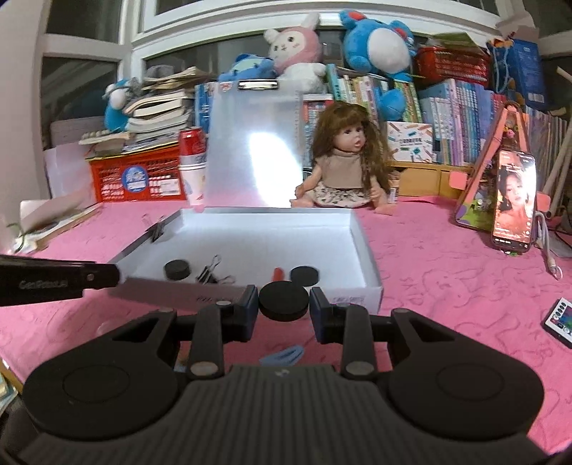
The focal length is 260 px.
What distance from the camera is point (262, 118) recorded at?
0.590m

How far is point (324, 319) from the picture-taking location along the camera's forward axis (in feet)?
0.318

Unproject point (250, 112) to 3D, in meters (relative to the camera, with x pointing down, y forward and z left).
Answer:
(-0.273, 0.591, 0.078)

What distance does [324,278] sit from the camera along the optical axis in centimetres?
29.3

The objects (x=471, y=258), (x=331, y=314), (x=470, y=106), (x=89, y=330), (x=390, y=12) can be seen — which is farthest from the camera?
(x=390, y=12)

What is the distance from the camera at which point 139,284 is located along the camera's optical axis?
0.790ft

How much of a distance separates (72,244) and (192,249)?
0.282 m

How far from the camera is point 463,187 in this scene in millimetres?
432

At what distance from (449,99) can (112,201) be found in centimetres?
99.9

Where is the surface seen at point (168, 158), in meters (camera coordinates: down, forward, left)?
(-0.180, 0.635, 0.298)

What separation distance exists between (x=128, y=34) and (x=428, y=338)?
118.6 centimetres

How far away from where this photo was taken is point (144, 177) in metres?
0.668

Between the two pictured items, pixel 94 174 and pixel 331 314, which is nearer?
pixel 331 314

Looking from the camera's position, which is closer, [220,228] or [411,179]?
[220,228]

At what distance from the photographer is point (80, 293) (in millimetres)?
116

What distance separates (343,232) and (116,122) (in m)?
0.727

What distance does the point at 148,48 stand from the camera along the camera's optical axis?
74.5 cm
